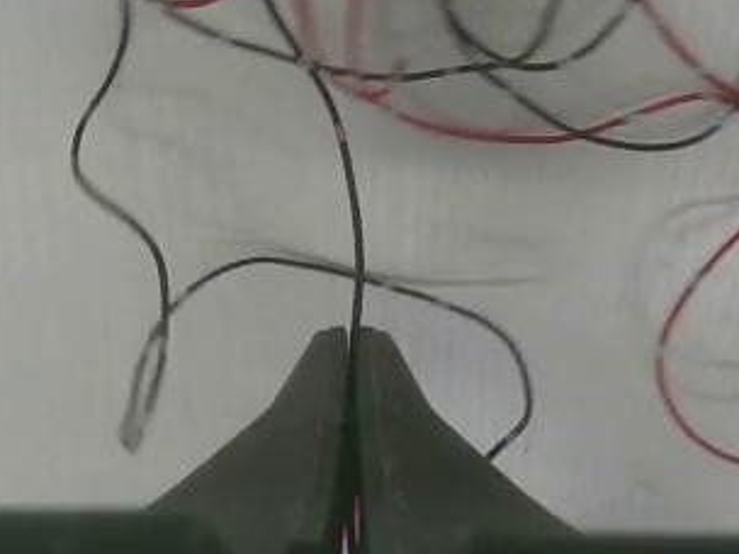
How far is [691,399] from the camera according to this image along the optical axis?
9.27 inches

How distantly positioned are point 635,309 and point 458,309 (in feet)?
0.138

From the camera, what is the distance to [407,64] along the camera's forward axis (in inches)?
8.32

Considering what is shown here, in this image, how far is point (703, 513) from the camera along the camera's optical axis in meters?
0.248

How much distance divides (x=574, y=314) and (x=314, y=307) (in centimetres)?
6.3

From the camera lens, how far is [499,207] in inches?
8.74

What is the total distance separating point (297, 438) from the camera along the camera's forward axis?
10.2cm

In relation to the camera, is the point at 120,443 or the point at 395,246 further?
the point at 120,443

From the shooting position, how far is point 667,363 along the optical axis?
0.233 m

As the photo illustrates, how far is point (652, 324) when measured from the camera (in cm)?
22.9

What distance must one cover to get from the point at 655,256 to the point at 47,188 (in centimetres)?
14.6

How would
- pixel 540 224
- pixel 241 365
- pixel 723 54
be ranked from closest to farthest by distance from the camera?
1. pixel 723 54
2. pixel 540 224
3. pixel 241 365

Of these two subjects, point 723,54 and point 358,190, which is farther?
point 358,190

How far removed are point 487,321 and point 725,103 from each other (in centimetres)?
7.4

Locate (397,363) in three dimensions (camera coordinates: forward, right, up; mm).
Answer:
(133, 4, -11)

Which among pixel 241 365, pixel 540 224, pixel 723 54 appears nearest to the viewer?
pixel 723 54

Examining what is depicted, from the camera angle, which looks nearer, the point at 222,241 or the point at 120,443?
the point at 222,241

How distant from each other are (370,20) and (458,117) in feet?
0.095

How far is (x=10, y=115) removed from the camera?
0.741ft

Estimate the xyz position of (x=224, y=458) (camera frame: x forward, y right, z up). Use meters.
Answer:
(0.097, -0.014, -0.018)

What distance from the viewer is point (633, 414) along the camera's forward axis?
23.9 centimetres

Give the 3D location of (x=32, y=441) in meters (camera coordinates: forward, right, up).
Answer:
(0.262, -0.092, -0.044)

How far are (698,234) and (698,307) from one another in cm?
1.8
